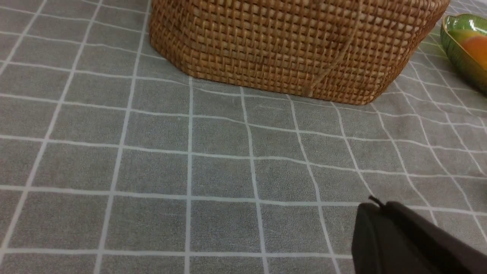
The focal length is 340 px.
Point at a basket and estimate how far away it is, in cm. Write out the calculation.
Position in the image: (289, 45)
Edges: (158, 52), (413, 52)
Size in the image = 413 - 158 = 255 px
Physical size: about 24.4 cm
Depth = focal length * physical size / size in the image = 340 * 24.4 / 255 = 32.5 cm
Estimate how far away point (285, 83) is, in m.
0.332
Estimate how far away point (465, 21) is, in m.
0.568
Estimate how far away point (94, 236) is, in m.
0.197
